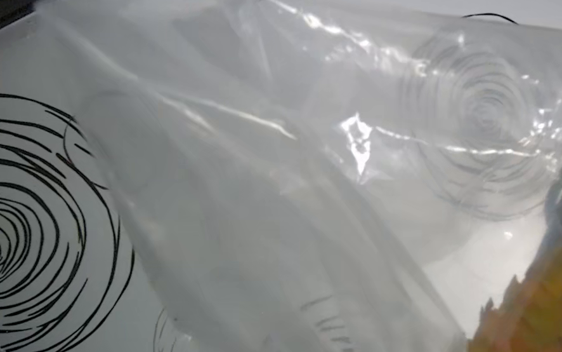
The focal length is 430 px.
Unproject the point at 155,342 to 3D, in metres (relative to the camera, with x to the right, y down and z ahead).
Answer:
(-0.157, 0.207, 0.620)

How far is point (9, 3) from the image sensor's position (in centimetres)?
62.5

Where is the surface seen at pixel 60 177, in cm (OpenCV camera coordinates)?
(-26.5, 0.5, 63.7)

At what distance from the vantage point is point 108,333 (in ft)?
2.041

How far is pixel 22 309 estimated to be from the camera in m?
0.627

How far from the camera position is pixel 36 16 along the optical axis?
64.9 centimetres

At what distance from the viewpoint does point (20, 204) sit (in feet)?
2.084

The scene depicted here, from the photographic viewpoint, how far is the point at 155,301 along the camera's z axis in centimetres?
62.4

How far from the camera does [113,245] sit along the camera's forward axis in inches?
24.81

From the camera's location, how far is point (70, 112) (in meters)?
0.642

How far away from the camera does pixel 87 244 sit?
2.069 ft
